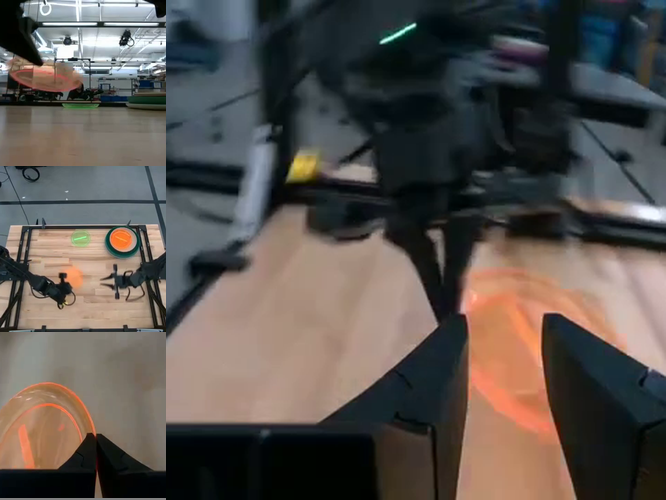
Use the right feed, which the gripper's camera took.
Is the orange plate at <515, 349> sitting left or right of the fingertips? right
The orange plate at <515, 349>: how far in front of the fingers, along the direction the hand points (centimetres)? approximately 28.6 cm
